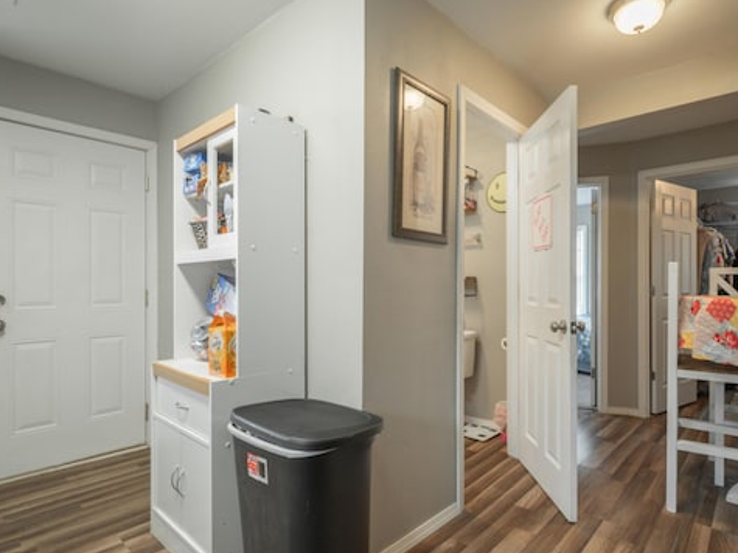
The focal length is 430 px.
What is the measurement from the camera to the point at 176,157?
84.0 inches

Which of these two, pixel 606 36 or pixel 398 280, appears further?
pixel 606 36

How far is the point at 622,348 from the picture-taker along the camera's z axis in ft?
11.6

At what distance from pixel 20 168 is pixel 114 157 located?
0.50 m

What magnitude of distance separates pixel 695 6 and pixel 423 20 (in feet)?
4.37

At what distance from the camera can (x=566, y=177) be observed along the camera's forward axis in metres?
1.95

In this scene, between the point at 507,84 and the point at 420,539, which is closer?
the point at 420,539

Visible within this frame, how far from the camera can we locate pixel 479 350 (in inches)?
131

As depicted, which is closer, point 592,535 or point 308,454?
point 308,454

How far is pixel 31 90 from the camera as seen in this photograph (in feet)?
9.03

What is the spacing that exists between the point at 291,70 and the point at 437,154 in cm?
78

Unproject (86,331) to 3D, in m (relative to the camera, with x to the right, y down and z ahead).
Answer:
(-1.83, 0.36, 2.93)

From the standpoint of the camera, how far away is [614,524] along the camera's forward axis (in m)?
1.89

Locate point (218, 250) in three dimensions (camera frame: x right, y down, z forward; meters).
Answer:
(-0.61, -0.10, 1.81)

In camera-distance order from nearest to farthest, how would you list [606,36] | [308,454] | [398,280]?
1. [308,454]
2. [398,280]
3. [606,36]

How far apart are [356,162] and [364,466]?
112cm

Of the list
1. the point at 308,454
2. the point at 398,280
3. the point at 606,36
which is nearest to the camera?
the point at 308,454

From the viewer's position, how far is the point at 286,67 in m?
2.06

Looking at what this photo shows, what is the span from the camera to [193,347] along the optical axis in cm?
210

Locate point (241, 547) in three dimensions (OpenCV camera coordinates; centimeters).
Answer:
(-48, 105, 166)

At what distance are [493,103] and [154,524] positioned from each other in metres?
2.72

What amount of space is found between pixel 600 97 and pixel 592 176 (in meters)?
1.03

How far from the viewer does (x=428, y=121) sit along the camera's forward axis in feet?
6.33
